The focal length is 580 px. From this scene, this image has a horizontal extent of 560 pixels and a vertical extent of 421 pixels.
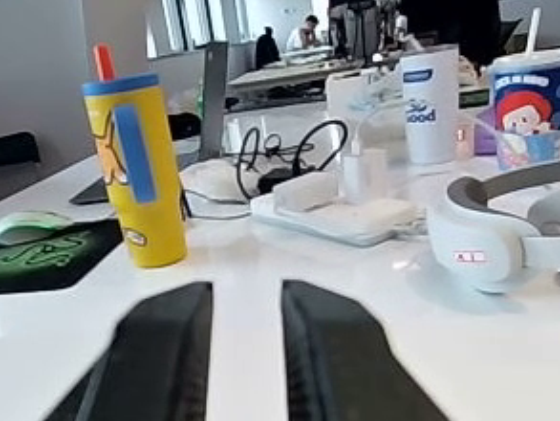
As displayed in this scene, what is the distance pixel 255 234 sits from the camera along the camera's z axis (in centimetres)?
72.2

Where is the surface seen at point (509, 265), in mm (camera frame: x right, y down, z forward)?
(165, 41, 433)

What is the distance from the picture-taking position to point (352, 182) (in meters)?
0.68

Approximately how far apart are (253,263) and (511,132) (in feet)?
1.17

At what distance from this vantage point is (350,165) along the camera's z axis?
0.68 metres

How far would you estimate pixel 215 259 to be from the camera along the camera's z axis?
651 mm

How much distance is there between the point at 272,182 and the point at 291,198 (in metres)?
0.22

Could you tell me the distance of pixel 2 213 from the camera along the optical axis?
104.8 centimetres

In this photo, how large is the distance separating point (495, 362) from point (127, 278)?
39.7 centimetres

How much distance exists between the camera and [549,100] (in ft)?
2.32

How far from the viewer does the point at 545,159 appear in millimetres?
729

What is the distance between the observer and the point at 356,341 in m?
0.08

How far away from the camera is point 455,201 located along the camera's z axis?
487 millimetres

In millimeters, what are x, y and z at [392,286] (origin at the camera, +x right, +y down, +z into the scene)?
(99, 68, 518)

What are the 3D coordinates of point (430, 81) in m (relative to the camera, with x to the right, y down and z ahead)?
(0.219, -0.186, 0.904)

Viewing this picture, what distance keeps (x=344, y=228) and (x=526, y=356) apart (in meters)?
0.28
